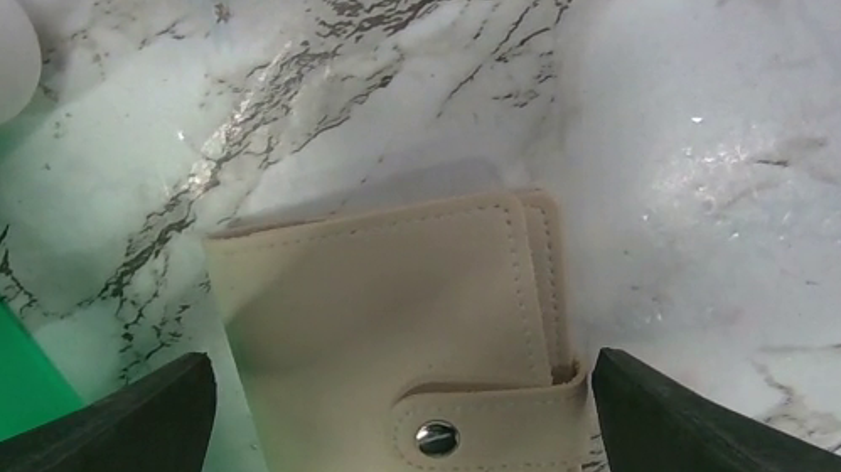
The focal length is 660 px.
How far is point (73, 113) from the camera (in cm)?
15.2
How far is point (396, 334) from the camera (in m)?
0.14
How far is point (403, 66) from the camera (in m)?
0.14
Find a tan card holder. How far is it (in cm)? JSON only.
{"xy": [415, 381], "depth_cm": 14.7}
